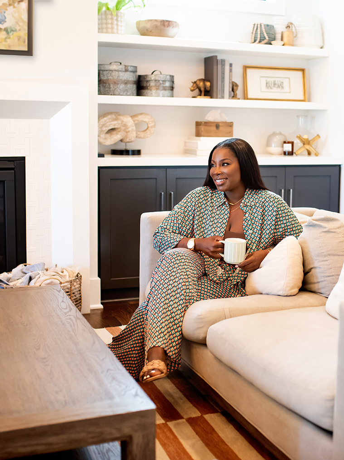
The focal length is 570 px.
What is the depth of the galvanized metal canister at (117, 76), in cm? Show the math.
Edges: (98, 78), (137, 78)
Actual span ≈ 26.3 cm
Span in pixels = 137 − 98 = 39 px
Depth = focal length × actual span / span in pixels = 570 × 26.3 / 39 = 384.4 cm
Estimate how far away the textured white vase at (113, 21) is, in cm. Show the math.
Edges: (97, 22), (125, 22)
Actual span ≈ 18.0 cm
Span in pixels = 125 − 97 = 28 px
Depth = focal length × actual span / span in pixels = 570 × 18.0 / 28 = 366.4 cm
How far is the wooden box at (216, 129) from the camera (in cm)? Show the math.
Edges: (195, 129), (233, 129)
Actual span ≈ 27.7 cm
Span in pixels = 233 − 195 = 38 px
Depth = focal length × actual span / span in pixels = 570 × 27.7 / 38 = 415.5 cm
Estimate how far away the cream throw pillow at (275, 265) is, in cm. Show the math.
Edges: (289, 236), (289, 295)
Actual span ≈ 24.9 cm
Span in pixels = 295 − 236 = 59 px
Depth = focal length × actual span / span in pixels = 570 × 24.9 / 59 = 240.6 cm
